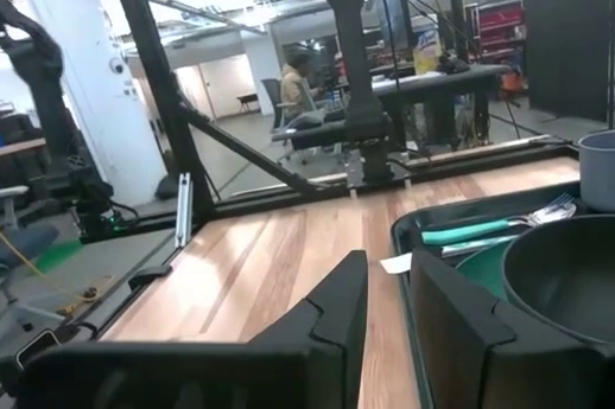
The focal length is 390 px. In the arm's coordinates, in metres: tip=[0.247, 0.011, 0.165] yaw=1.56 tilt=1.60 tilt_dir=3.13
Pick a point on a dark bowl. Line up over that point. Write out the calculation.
Dark bowl: pixel (613, 279)
Going straight down, the gripper lands: below the picture
Gap right in the picture ≈ 0.178 m
Gap up in the picture ≈ 0.171 m
Picture right, in the arm's axes = (cos(yaw), sin(yaw)) = (cos(1.56), sin(1.56)) = (0.011, 1.000)
Picture up, in the arm's axes = (-sin(yaw), cos(yaw)) = (-1.000, 0.011)
Move = gap right × picture right + gap up × picture up = 0.178 × (0.011, 1.000) + 0.171 × (-1.000, 0.011) = (-0.169, 0.180) m
New position = tip + move = (0.247, 0.011) + (-0.169, 0.180) = (0.078, 0.191) m
Length of the move = √((-0.169)² + 0.180²) = 0.247 m
Already lined up (within 0.02 m)? 0.247 ≥ 0.02, so no
